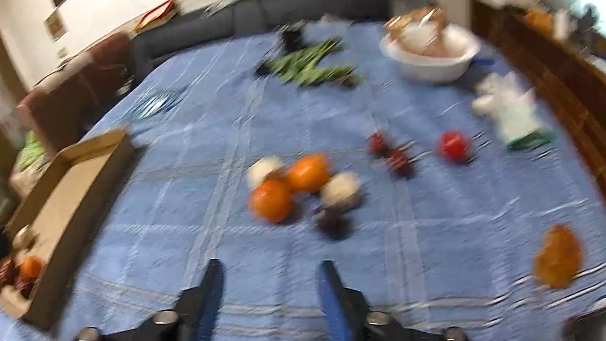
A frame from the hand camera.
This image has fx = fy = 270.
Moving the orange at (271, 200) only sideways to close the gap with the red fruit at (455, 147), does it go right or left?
Right
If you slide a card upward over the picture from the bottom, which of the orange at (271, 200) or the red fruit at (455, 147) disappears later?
The red fruit
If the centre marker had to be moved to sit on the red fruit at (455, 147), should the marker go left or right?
Right
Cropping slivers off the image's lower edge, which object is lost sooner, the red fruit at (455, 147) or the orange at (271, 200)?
The orange
